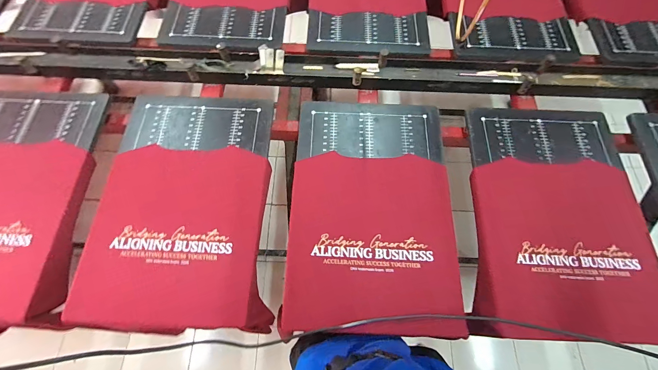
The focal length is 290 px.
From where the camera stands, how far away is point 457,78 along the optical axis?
0.872 m

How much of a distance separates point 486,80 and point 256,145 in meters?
0.710

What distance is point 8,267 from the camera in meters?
0.982

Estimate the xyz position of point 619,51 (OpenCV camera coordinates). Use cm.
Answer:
(98.3, -45.2, 96.8)

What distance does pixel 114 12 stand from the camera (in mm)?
989

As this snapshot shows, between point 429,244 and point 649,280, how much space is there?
1.719ft

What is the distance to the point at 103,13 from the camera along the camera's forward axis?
99.3 centimetres

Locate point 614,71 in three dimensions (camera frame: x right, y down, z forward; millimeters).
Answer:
(915, -362, 917)

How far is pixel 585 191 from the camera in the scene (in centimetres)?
74.5

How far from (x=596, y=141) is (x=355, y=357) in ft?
2.945

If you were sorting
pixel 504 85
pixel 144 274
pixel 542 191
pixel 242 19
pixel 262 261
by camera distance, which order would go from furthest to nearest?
1. pixel 262 261
2. pixel 242 19
3. pixel 504 85
4. pixel 542 191
5. pixel 144 274

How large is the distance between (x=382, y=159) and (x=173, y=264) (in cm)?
58.8

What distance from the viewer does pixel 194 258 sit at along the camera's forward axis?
683mm

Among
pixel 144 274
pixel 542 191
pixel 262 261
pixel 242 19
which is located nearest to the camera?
pixel 144 274

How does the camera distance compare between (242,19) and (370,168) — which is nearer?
(370,168)

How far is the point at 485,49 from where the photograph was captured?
92.9 centimetres

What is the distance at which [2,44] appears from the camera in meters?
0.917

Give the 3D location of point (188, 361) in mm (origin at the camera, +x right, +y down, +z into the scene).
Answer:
(-707, 892, 1444)

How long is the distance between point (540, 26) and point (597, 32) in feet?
0.650

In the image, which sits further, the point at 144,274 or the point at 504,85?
the point at 504,85

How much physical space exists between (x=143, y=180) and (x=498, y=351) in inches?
69.06

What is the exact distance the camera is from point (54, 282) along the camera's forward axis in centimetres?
71.3
